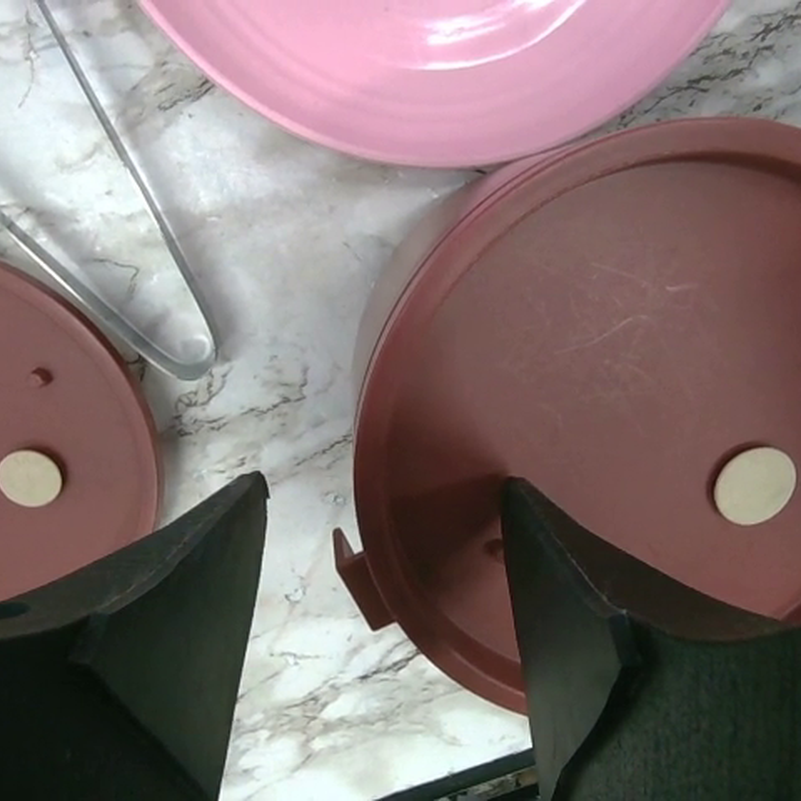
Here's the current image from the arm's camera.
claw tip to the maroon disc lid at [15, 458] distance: 15 centimeters
